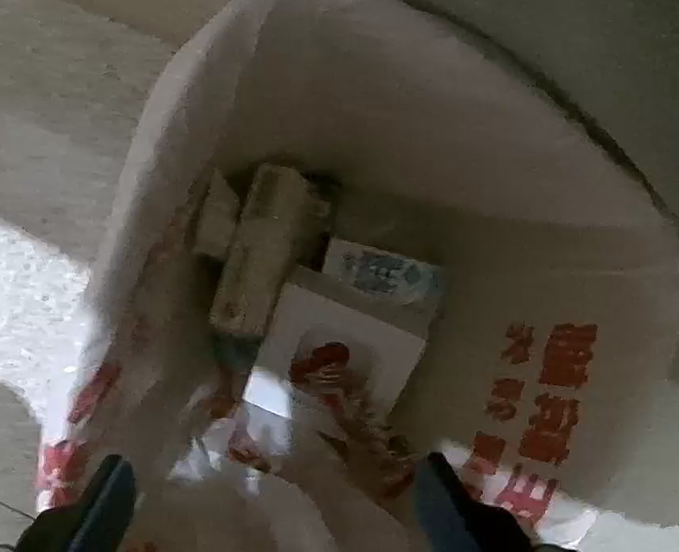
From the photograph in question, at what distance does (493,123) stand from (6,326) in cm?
34.0

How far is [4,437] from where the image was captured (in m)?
0.31

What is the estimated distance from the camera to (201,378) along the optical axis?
274mm

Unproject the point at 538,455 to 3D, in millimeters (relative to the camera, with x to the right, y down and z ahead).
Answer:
(105, 88, 227)

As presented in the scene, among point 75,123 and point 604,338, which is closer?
point 604,338

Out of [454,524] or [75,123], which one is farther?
[75,123]

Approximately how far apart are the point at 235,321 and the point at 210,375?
38 mm

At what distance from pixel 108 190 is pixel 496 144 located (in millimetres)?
256

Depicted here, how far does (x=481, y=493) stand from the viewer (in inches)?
9.59

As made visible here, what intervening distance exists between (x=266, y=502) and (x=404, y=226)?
0.673 ft

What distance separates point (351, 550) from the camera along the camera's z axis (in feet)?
0.64

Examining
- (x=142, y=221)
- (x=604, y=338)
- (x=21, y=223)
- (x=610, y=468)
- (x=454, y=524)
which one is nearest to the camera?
(x=454, y=524)

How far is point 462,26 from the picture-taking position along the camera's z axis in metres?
0.13

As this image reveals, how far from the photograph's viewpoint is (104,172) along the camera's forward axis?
0.31m

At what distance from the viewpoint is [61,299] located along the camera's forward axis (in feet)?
1.02

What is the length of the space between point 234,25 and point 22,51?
0.883 feet

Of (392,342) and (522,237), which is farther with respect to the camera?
(392,342)

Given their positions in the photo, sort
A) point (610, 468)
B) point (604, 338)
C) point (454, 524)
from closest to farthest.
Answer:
point (454, 524), point (610, 468), point (604, 338)

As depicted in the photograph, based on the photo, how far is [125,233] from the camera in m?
0.12

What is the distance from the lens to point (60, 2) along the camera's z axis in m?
0.28

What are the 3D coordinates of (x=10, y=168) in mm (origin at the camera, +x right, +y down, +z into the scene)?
(-229, -84, 288)

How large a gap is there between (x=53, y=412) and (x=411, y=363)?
0.23 meters

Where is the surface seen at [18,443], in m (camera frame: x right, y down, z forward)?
(-0.252, 0.128, 0.313)
